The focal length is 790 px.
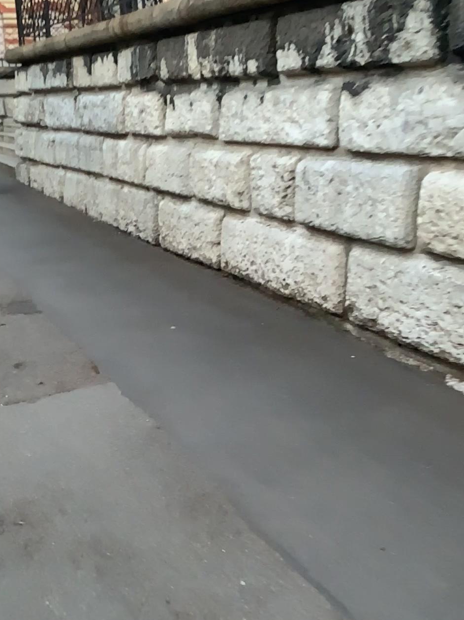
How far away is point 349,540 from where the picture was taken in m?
2.54

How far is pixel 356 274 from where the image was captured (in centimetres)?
425

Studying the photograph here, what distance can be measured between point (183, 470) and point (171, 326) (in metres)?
1.68

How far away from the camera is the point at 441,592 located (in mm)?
2296

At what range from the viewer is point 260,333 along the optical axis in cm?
442

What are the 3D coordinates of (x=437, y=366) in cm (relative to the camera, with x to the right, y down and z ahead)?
(97, 26, 379)

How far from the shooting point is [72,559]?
8.08 feet

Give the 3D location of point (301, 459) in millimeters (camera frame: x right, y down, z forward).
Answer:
(260, 559, 3049)

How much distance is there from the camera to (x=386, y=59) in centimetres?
390

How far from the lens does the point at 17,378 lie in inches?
153

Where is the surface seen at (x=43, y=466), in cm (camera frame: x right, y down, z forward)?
(-71, 59, 301)

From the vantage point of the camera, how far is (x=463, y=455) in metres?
3.04

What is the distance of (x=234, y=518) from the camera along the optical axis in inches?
105

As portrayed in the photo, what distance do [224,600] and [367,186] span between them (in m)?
2.41

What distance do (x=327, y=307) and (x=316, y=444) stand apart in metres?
1.47

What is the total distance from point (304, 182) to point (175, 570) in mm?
2710
